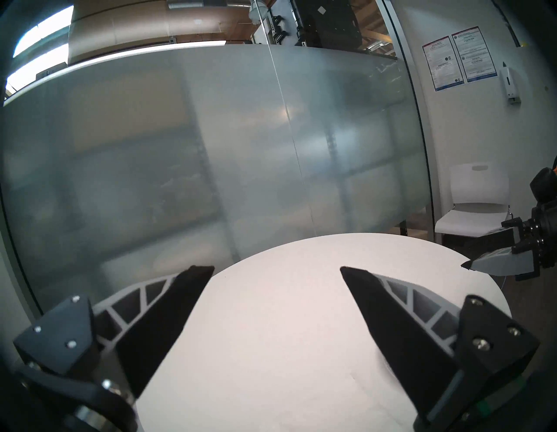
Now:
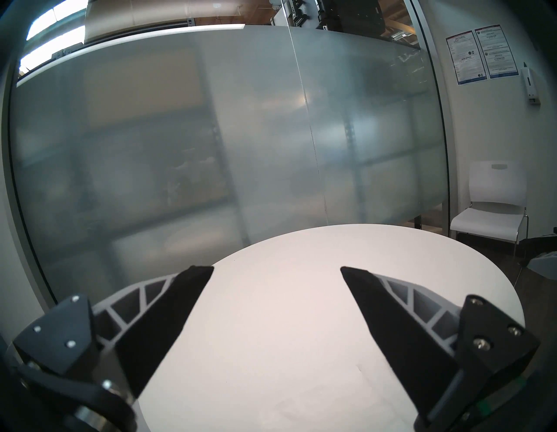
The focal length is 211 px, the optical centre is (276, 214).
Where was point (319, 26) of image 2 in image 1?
[298, 42]
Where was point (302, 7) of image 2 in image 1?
[281, 23]
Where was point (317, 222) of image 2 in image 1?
[306, 233]
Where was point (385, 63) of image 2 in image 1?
[363, 75]
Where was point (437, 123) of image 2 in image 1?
[416, 130]
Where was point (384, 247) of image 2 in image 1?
[371, 255]
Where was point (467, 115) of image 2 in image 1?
[445, 120]
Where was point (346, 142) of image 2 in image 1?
[329, 154]
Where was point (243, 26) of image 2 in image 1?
[224, 43]
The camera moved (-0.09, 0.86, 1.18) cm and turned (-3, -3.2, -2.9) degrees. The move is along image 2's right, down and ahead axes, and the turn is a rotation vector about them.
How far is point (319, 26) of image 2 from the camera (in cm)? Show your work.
Same point in image 1: (298, 42)
Lens distortion: too large to triangulate
Depth ≈ 111.9 cm
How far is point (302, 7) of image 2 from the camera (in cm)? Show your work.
Same point in image 1: (281, 23)
Lens distortion: too large to triangulate
Depth ≈ 118.2 cm
